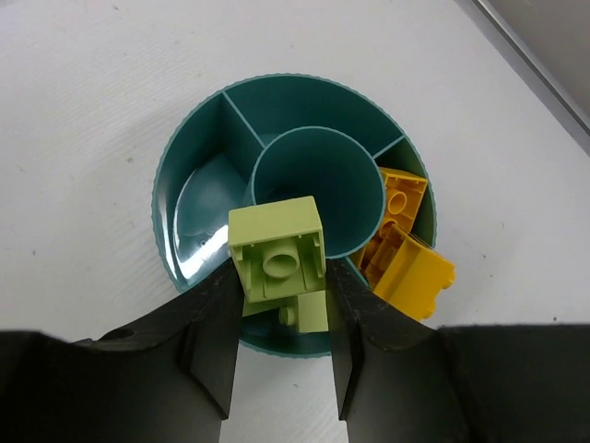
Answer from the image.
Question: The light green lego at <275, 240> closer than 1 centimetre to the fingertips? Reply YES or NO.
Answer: NO

